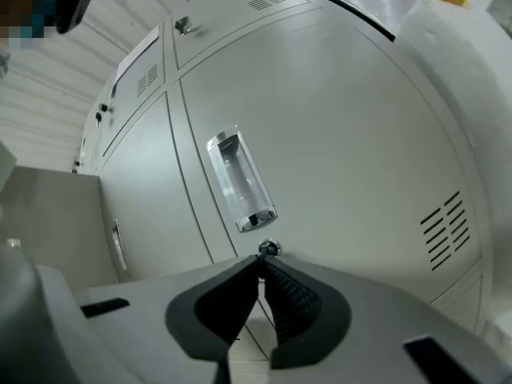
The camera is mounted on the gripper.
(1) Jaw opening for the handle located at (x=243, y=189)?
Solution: Close to 4.4 centimeters.
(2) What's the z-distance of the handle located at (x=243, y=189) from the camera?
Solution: It's roughly 14.9 centimeters from the lens.
